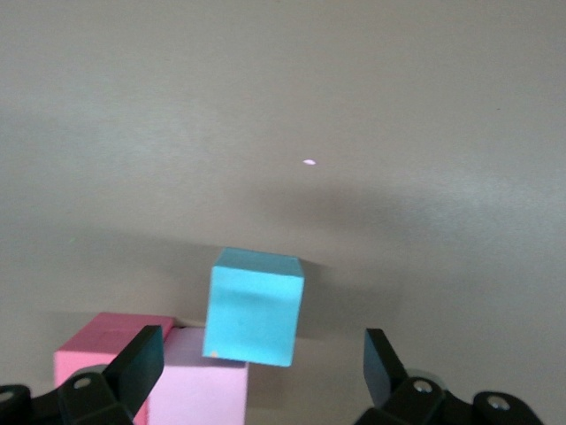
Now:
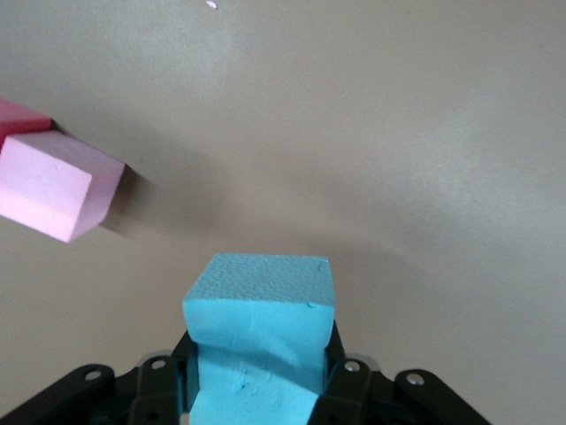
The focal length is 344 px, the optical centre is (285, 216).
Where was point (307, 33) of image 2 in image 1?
[407, 158]
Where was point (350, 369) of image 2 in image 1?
on the gripper
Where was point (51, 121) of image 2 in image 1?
[172, 319]
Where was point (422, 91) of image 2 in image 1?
[535, 174]
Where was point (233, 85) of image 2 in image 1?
[348, 229]
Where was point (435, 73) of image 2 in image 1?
[543, 153]
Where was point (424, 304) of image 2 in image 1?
out of view
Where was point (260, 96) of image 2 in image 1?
[378, 231]
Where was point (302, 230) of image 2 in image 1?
[455, 349]
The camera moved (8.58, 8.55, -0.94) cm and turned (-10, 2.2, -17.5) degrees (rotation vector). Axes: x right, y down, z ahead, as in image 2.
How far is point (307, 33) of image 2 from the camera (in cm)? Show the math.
Match in image 1: (407, 158)
Lens distortion: small
Corrected for the turn = (407, 158) rotated by (10, -2.2, 17.5) degrees = (418, 135)
Disparity in x = 418 - 307 = 111 px
Pixels from centre = 418 - 285 = 133 px
Depth = (focal length × move right - pixels from centre × move ahead) / disparity = (344 × 8.58 - 133 × (-0.94)) / 111 = (2951.52 - (-125.02)) / 111 = 3076.54 / 111 = 27.7 cm
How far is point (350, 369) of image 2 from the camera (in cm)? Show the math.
Match in image 1: it moves with the camera, so can't triangulate
Depth by eye ≈ 11.4 cm
